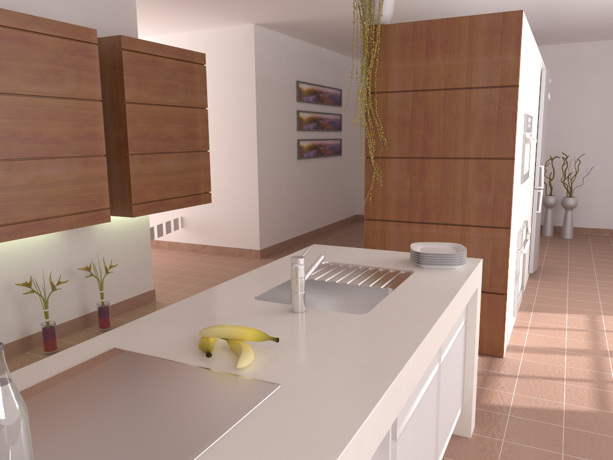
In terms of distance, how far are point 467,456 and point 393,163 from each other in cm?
176

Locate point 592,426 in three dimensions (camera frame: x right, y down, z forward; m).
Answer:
(1.32, 0.91, 2.45)

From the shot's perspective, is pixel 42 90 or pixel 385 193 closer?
pixel 42 90

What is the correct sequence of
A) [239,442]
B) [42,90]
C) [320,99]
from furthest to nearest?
[320,99]
[42,90]
[239,442]

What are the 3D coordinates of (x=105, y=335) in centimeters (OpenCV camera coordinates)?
(-56, 29, 147)

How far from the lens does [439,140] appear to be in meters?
3.18

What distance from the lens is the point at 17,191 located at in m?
2.87

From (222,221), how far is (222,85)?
4.92 ft

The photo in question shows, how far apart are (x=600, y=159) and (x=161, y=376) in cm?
720

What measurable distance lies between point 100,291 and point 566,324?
329 centimetres

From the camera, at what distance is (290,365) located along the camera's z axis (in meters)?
1.26

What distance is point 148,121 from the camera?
372 centimetres

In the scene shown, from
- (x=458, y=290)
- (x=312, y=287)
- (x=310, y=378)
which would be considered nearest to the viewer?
(x=310, y=378)

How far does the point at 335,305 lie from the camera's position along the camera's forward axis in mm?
2018

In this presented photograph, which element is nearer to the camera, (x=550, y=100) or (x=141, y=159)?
(x=141, y=159)

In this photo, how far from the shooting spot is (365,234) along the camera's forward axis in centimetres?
349

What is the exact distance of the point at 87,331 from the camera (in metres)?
3.74

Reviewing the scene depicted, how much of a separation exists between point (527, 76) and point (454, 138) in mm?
777

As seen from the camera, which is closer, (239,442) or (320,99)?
(239,442)

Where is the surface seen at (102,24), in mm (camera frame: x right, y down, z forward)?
(-1446, -1455, 3767)

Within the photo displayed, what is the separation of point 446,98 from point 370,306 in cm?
168

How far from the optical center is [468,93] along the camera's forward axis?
3066mm

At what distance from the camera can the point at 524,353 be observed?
3.29 metres
